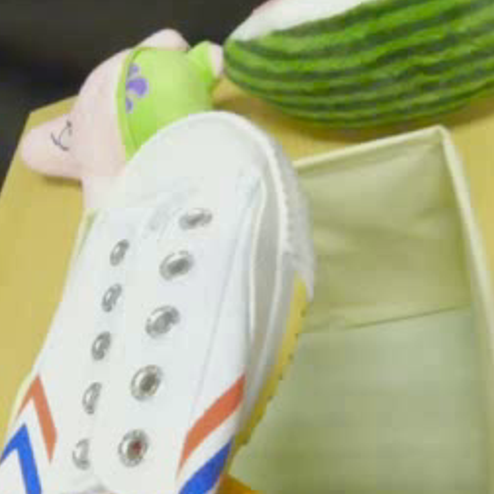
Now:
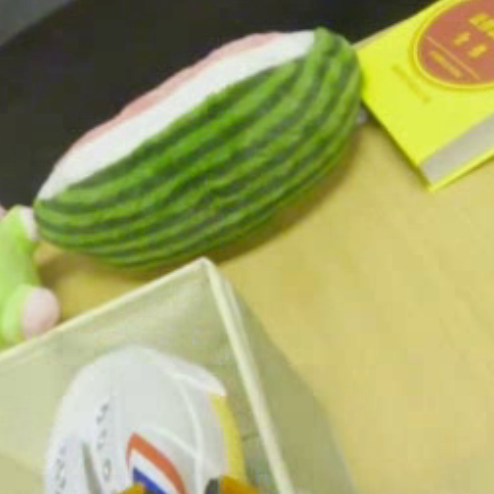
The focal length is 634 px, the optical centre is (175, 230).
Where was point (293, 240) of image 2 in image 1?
[479, 132]
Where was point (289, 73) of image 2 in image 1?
out of view
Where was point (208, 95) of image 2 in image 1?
out of view
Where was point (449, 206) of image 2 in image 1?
out of view
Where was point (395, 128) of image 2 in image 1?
out of view
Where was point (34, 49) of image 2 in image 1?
out of view
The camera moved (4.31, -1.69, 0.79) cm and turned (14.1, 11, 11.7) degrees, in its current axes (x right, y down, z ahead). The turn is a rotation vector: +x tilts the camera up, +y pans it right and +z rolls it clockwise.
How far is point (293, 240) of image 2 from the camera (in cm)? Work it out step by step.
Same point in image 1: (479, 132)
Lens distortion: too large to triangulate
Depth ≈ 50.6 cm
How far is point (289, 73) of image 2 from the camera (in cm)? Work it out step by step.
Same point in image 1: out of view, so can't triangulate
Depth ≈ 45.5 cm
